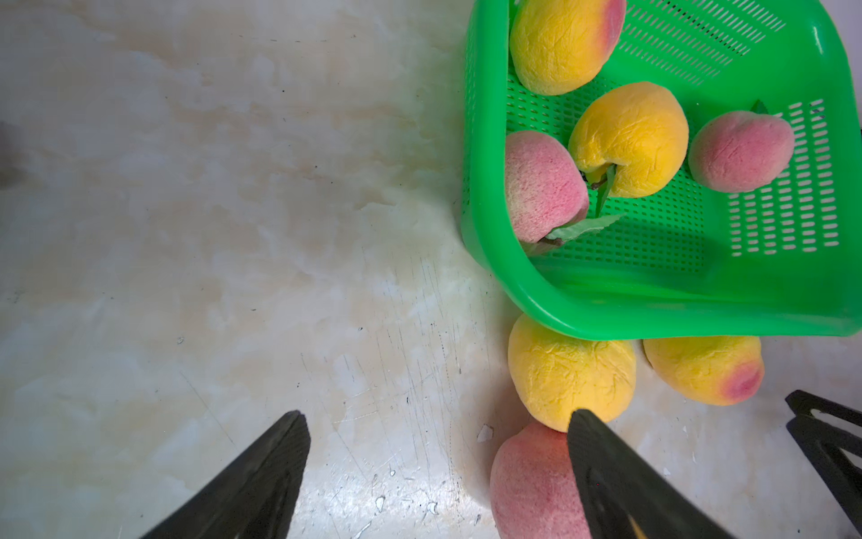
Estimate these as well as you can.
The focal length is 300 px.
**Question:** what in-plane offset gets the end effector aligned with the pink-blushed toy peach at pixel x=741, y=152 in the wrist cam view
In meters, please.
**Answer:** Right: 0.271 meters, up: 0.047 meters.

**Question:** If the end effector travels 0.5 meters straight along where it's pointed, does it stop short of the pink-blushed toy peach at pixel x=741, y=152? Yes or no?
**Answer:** No.

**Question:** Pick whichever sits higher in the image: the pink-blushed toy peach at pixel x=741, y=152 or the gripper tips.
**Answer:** The pink-blushed toy peach at pixel x=741, y=152.

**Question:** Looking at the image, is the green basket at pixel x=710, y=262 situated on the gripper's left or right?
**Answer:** Right.

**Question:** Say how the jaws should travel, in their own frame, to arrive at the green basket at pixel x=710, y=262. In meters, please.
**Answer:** Right: 0.292 meters, down: 0.058 meters, forward: 0.219 meters.

